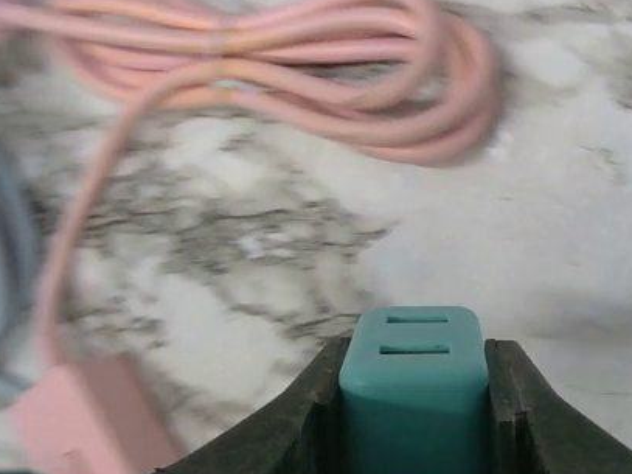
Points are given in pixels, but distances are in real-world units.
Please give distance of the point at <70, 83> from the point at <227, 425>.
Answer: approximately 0.15 m
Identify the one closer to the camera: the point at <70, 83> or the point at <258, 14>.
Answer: the point at <258, 14>
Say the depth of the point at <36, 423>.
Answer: approximately 0.27 m
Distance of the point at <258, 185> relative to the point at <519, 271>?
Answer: approximately 0.10 m
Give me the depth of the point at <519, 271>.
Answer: approximately 0.20 m
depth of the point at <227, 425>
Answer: approximately 0.26 m
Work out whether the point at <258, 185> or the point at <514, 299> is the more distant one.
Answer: the point at <258, 185>
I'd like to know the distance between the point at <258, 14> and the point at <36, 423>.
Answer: approximately 0.17 m
